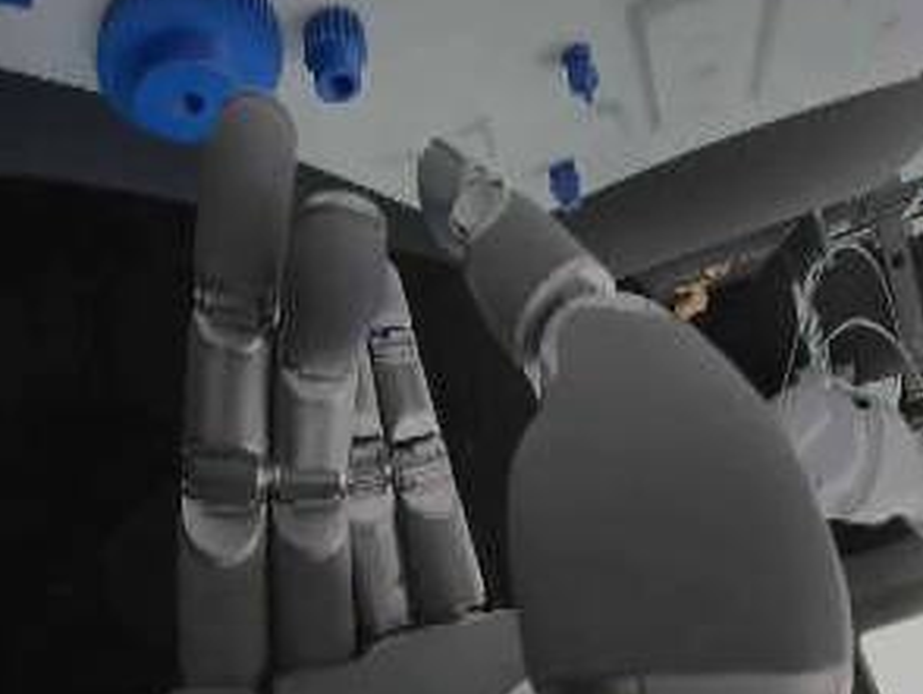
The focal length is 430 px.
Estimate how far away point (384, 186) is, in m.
0.240
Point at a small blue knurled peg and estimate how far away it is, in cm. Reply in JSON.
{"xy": [334, 48], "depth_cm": 11.4}
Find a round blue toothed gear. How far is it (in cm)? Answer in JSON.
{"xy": [186, 48], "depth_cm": 9.0}
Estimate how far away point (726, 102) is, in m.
0.217
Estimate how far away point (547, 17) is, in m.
0.146
